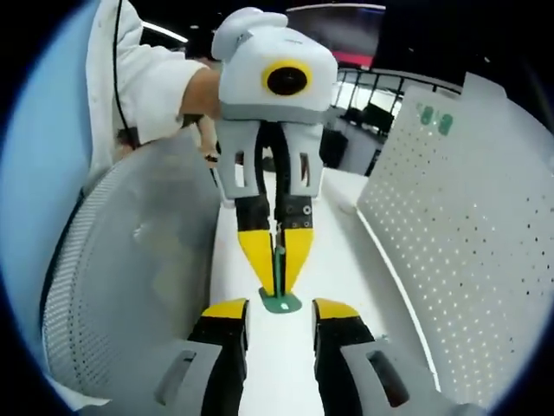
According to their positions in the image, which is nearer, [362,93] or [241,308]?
[241,308]

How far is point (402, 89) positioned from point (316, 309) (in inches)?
194.31

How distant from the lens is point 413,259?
0.934 feet

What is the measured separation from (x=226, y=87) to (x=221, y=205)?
31.6cm

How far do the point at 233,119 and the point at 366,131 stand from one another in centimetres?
265.8

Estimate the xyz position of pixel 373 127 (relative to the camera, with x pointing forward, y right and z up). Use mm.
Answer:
(2304, 1414, 1311)

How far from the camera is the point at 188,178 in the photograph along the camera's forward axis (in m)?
0.29

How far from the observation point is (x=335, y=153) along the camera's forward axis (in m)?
2.56

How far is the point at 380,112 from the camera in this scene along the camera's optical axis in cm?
217.3

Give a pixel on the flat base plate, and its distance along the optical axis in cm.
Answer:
[281, 303], 11.4 cm

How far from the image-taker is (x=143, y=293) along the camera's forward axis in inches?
6.04

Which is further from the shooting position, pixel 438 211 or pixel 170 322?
pixel 438 211

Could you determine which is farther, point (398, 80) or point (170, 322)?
point (398, 80)

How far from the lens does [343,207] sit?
18.89 inches

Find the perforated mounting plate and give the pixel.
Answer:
(467, 225)

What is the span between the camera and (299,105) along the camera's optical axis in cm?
10.4

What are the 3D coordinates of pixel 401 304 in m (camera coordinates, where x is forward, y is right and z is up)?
(0.274, 0.240, -0.180)

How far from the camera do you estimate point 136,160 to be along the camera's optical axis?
0.574 feet

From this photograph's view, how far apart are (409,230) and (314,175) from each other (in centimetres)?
30.2
